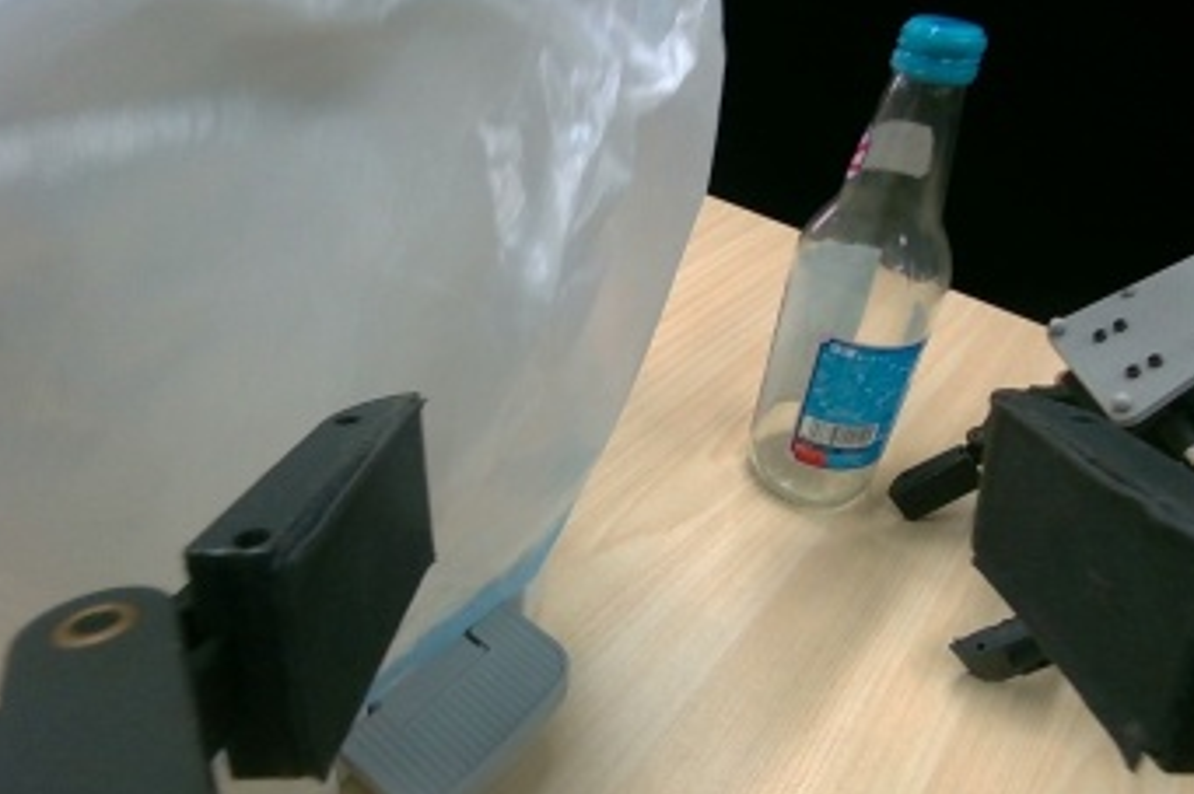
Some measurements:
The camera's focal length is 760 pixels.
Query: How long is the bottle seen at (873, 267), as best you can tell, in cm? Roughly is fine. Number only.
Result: 21
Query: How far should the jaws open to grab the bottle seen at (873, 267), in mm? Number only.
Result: 60
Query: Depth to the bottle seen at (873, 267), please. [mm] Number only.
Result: 290
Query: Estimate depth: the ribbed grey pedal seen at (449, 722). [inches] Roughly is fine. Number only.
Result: 9
